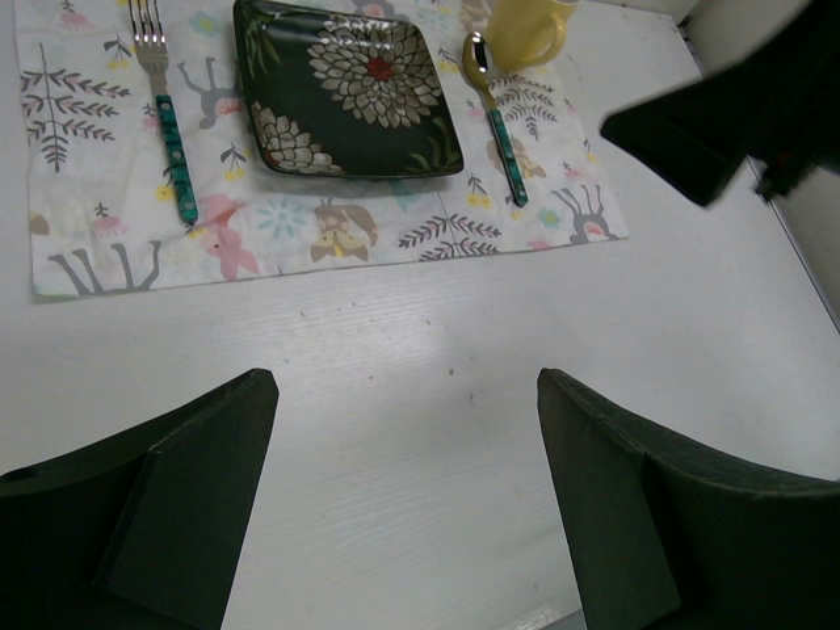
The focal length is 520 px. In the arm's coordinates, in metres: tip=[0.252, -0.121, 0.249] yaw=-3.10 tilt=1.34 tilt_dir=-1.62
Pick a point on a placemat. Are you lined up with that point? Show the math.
Placemat: at (109, 235)
Spot straight below the gripper: (291, 482)
Gap right in the image ≈ -0.148 m
Gap up in the image ≈ 0.163 m
Image right, in the arm's axes = (cos(yaw), sin(yaw)) = (cos(-3.10), sin(-3.10)) = (-0.999, -0.042)
Image up, in the arm's axes = (-sin(yaw), cos(yaw)) = (0.042, -0.999)
Move = gap right × image right + gap up × image up = -0.148 × (-0.999, -0.042) + 0.163 × (0.042, -0.999) = (0.155, -0.157) m
Goal = tip + move = (0.252, -0.121) + (0.155, -0.157) = (0.407, -0.278) m
Length of the move = √(0.155² + (-0.157)²) = 0.221 m
Lined up (within 0.02 m)? 0.221 ≥ 0.02, so no
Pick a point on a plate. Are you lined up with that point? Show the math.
Plate: at (345, 99)
Spot straight below the gripper: (291, 482)
Gap right in the image ≈ 0.012 m
Gap up in the image ≈ 0.350 m
Image right, in the arm's axes = (cos(yaw), sin(yaw)) = (cos(-3.10), sin(-3.10)) = (-0.999, -0.042)
Image up, in the arm's axes = (-sin(yaw), cos(yaw)) = (0.042, -0.999)
Move = gap right × image right + gap up × image up = 0.012 × (-0.999, -0.042) + 0.350 × (0.042, -0.999) = (0.003, -0.350) m
Goal = tip + move = (0.252, -0.121) + (0.003, -0.350) = (0.255, -0.471) m
Length of the move = √(0.003² + (-0.350)²) = 0.350 m
Lined up (within 0.02 m)? 0.350 ≥ 0.02, so no
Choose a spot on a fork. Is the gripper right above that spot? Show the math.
Fork: at (150, 40)
Spot straight below the gripper: (291, 482)
Gap right in the image ≈ -0.160 m
Gap up in the image ≈ 0.355 m
Image right, in the arm's axes = (cos(yaw), sin(yaw)) = (cos(-3.10), sin(-3.10)) = (-0.999, -0.042)
Image up, in the arm's axes = (-sin(yaw), cos(yaw)) = (0.042, -0.999)
Move = gap right × image right + gap up × image up = -0.160 × (-0.999, -0.042) + 0.355 × (0.042, -0.999) = (0.175, -0.348) m
Goal = tip + move = (0.252, -0.121) + (0.175, -0.348) = (0.427, -0.469) m
Length of the move = √(0.175² + (-0.348)²) = 0.390 m
Lined up (within 0.02 m)? 0.390 ≥ 0.02, so no
